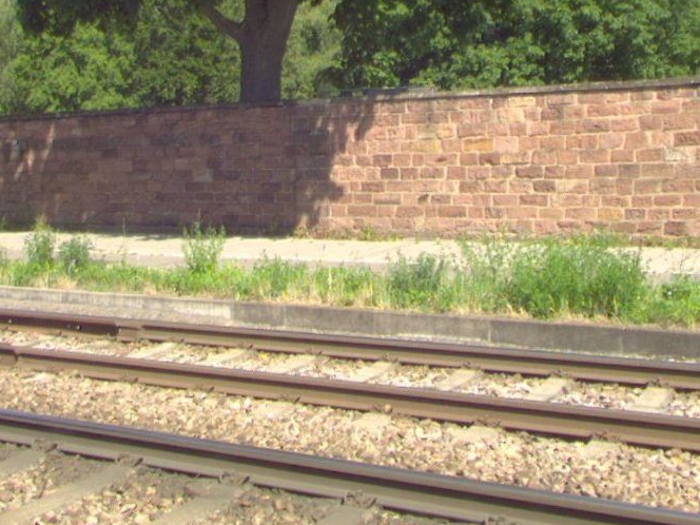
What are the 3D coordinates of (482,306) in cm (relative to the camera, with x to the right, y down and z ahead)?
(108, 34, 893)

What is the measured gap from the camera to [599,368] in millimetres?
7302

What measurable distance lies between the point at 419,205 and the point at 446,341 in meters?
6.59

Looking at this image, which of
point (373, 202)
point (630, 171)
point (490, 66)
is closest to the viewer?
point (630, 171)

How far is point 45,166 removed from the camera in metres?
18.1

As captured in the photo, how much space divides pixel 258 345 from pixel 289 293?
1.22 metres

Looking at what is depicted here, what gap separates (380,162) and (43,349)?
7479 millimetres

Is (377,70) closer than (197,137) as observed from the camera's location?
No

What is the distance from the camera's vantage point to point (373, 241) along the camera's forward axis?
1512cm

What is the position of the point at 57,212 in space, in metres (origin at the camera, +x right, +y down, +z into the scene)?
(-5.23, -0.84, 18.06)

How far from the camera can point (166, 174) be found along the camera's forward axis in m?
16.9

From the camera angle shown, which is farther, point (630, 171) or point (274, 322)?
point (630, 171)

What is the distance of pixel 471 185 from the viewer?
48.0ft

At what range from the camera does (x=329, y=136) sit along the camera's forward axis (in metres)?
15.5

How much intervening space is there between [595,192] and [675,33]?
145 feet

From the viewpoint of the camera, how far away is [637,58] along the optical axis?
52.7 metres

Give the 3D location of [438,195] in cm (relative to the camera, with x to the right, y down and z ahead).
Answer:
(122, -93, 1488)

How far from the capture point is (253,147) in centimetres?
1609

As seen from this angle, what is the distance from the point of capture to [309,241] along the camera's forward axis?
15.3 metres

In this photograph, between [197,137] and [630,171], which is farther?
[197,137]

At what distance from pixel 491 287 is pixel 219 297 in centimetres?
252

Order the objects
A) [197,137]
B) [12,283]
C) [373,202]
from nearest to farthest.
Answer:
[12,283] → [373,202] → [197,137]

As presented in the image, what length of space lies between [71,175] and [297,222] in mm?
4664
